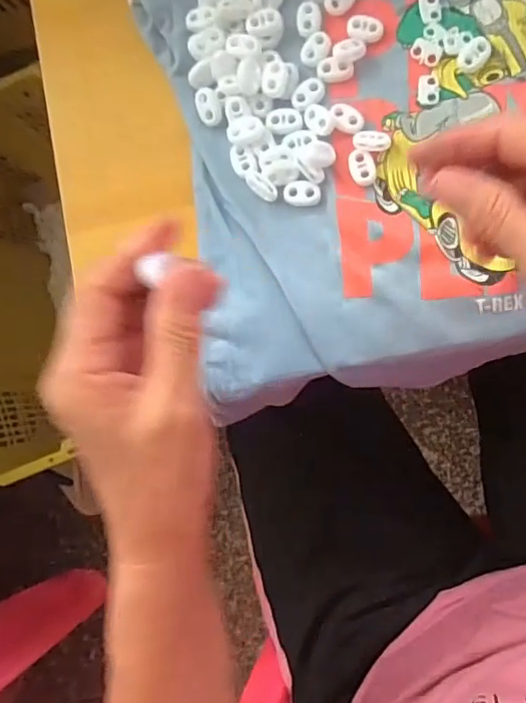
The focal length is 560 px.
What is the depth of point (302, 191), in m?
0.337
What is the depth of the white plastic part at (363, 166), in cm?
33.8
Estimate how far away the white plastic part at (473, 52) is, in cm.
33.7
